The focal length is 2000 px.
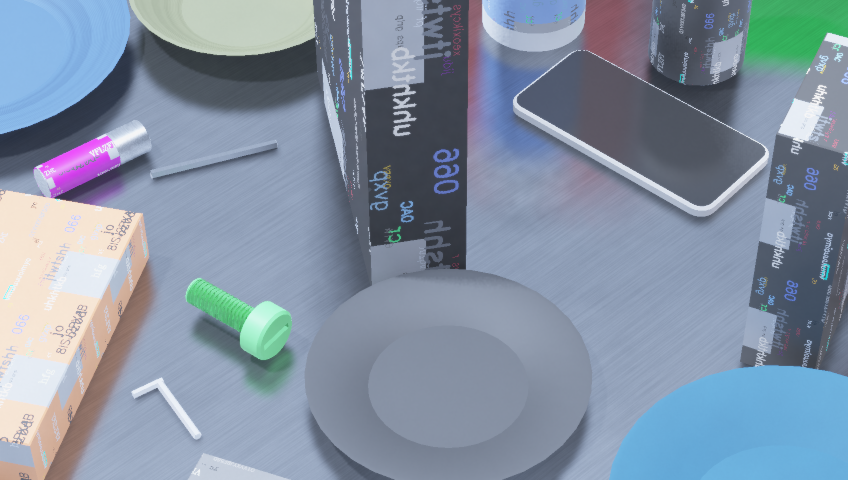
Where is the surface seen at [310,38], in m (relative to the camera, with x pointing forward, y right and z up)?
(1.261, -0.072, 0.127)

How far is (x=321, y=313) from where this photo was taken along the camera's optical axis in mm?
1129

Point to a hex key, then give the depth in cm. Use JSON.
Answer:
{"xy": [172, 403], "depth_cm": 107.8}

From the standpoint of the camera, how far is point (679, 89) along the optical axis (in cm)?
126.1

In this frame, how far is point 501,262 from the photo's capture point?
45.51 inches

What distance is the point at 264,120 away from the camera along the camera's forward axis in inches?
48.96

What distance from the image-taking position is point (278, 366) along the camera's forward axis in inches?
43.37

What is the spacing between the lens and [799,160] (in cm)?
98.4

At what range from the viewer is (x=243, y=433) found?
1.069 m

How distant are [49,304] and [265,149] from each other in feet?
0.637

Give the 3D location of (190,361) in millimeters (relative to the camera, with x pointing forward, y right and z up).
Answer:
(1105, -129, -67)

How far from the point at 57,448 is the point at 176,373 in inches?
3.12

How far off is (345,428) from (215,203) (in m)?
0.201

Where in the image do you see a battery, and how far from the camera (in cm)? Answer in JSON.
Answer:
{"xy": [92, 159], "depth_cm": 119.4}

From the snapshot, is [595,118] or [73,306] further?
[595,118]

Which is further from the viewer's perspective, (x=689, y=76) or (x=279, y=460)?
(x=689, y=76)

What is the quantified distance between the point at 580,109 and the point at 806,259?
0.816 ft

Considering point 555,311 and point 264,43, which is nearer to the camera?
point 555,311

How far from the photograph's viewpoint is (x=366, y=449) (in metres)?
1.044
